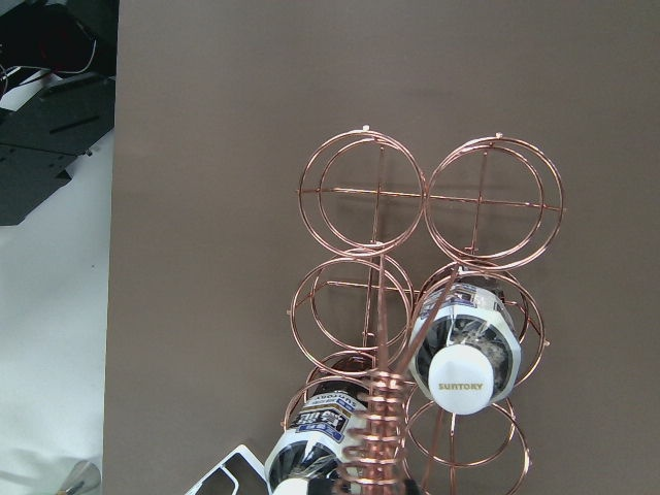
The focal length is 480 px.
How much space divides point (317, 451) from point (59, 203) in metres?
0.497

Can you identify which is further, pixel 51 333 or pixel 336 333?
pixel 51 333

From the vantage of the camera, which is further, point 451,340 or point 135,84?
point 135,84

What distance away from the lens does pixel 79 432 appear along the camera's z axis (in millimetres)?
629

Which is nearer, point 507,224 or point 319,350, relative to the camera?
point 507,224

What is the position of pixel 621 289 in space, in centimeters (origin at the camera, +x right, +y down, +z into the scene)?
(25.6, 3.4, 42.2)

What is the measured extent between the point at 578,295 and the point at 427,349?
8.51 inches

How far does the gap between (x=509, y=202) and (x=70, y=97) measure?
0.441m

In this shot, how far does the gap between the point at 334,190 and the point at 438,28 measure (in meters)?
0.171

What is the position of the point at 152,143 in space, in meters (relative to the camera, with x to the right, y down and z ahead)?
(-0.176, -0.105, 0.474)

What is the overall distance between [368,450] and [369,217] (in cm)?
26.0

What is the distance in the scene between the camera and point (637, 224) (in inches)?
16.35

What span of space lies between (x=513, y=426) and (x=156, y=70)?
47.9 centimetres

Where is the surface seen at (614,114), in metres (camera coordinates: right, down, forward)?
(0.244, -0.116, 0.411)

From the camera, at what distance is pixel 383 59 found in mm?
436

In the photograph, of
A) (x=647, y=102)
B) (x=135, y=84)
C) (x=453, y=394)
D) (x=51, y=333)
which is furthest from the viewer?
(x=51, y=333)

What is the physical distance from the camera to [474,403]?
258mm

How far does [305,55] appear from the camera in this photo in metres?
0.446

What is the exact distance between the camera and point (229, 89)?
459 mm

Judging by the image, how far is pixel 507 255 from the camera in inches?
16.96

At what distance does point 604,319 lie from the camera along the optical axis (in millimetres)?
426

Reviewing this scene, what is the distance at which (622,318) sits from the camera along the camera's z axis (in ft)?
1.389

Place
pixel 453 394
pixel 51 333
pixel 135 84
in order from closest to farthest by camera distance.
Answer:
1. pixel 453 394
2. pixel 135 84
3. pixel 51 333
